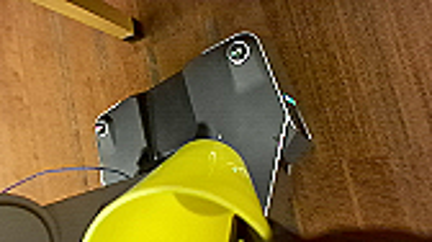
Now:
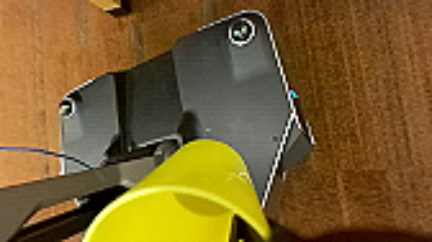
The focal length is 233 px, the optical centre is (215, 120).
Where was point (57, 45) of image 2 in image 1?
[83, 72]
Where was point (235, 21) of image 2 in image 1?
[231, 44]
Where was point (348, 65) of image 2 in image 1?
[341, 63]
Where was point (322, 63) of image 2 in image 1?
[318, 63]
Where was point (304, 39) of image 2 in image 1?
[299, 44]
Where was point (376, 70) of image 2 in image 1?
[368, 65]
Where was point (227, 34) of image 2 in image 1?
[226, 56]
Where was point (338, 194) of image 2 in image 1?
[345, 180]
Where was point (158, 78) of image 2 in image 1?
[173, 96]
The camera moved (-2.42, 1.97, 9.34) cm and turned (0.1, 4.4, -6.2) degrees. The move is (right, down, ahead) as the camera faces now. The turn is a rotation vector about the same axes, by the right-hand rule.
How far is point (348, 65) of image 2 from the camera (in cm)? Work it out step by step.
Match in image 1: (341, 63)
Lens distortion: small
With the camera's turn undone = (341, 63) rotated by (-0.1, -4.4, 6.2) degrees = (324, 78)
Parallax in x = 324 − 348 = -24 px
Pixels from centre = 324 − 215 = 109 px
Depth = (focal length × move right − pixels from centre × move ahead) / parallax = (233 × (-2.42) − 109 × 9.34) / (-24) = (-563.86 − 1018.06) / (-24) = -1581.92 / (-24) = 65.9 cm
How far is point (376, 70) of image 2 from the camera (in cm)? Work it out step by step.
Match in image 1: (368, 65)
Lens distortion: small
With the camera's turn undone = (368, 65) rotated by (-0.1, -4.4, 6.2) degrees = (348, 83)
Parallax in x = 348 − 376 = -28 px
Pixels from centre = 348 − 215 = 133 px
Depth = (focal length × move right − pixels from centre × move ahead) / parallax = (233 × (-2.42) − 133 × 9.34) / (-28) = (-563.86 − 1242.22) / (-28) = -1806.08 / (-28) = 64.5 cm
